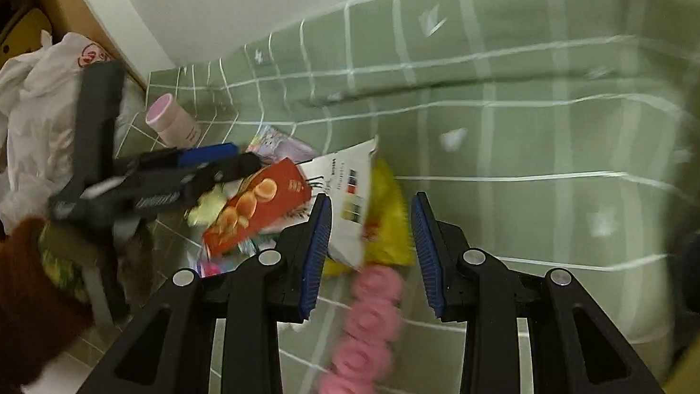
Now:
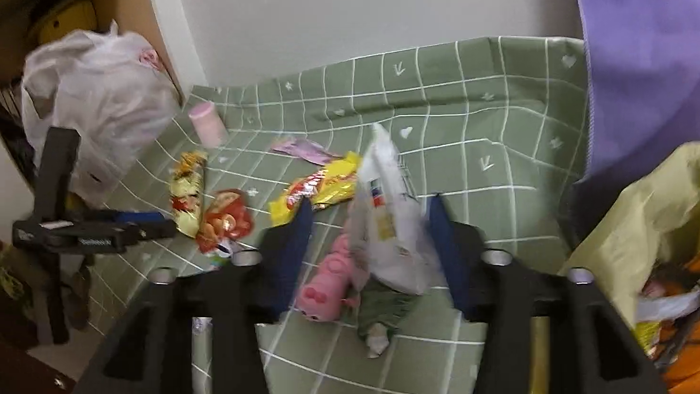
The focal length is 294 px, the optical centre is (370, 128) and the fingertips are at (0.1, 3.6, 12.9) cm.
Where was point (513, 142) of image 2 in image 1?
[640, 165]
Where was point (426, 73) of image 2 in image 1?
[487, 32]
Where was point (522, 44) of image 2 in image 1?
out of view
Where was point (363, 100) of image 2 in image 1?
[371, 78]
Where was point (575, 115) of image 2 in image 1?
out of view
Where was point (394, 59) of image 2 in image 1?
[421, 3]
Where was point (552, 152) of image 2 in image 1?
[677, 166]
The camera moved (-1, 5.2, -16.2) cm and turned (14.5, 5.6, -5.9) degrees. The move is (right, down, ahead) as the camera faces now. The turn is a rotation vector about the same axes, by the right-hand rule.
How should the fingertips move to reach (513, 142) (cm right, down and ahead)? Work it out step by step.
In image 1: (640, 165)
Lens distortion: too large to triangulate
Depth ≈ 28.1 cm
Right of the camera ≈ 15.0 cm
Down from the camera ≈ 1.5 cm
From the fingertips = (right, down, depth) − fingertips = (15.0, 1.5, 28.1) − (0.1, 3.6, 12.9) = (14.9, -2.1, 15.2) cm
Between the fingers? no
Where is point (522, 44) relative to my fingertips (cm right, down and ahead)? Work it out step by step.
In image 1: out of view, so can't triangulate
Depth ≈ 24.9 cm
Right of the camera ≈ 14.7 cm
Down from the camera ≈ -8.1 cm
From the fingertips = (right, down, depth) − fingertips = (14.7, -8.1, 24.9) − (0.1, 3.6, 12.9) = (14.6, -11.7, 12.0) cm
Between the fingers? no
